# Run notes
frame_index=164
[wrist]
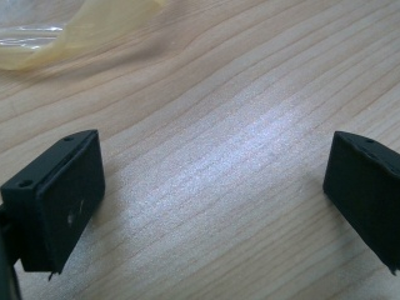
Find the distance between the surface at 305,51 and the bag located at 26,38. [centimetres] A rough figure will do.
13

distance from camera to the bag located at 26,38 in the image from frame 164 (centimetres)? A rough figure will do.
13

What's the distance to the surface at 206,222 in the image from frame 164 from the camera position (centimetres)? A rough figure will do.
10

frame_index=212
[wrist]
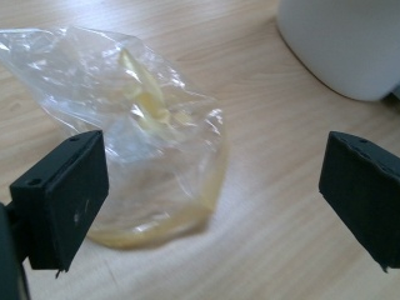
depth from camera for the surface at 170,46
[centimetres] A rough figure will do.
29

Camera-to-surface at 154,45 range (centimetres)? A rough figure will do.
29

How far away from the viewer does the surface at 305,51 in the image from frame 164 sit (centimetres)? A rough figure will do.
13

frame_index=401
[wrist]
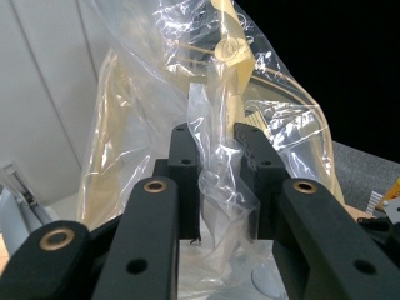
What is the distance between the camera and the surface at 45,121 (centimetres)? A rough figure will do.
17

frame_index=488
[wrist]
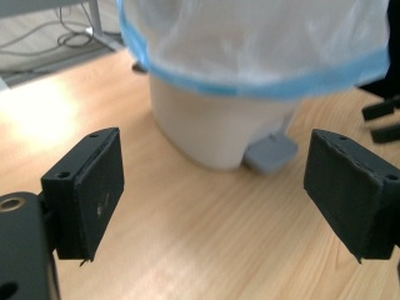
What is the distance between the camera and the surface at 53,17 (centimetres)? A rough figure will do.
213

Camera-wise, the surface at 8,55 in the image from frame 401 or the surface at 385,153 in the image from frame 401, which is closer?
surface at 8,55 in the image from frame 401

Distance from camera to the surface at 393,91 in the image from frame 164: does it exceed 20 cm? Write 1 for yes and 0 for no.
0

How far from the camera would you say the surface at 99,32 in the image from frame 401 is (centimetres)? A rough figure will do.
17

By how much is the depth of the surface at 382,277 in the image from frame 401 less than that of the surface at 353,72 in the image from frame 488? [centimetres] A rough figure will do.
18

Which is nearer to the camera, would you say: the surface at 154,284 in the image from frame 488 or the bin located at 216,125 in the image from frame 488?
surface at 154,284 in the image from frame 488

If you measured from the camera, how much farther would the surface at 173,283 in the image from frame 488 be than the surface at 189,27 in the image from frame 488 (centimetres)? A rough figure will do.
3

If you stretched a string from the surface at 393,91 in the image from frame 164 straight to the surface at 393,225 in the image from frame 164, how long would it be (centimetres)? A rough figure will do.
8

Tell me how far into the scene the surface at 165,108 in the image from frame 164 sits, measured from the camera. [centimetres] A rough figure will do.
12

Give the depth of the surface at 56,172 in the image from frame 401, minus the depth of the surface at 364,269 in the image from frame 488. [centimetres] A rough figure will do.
-8

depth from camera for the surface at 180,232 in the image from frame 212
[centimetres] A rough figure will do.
19

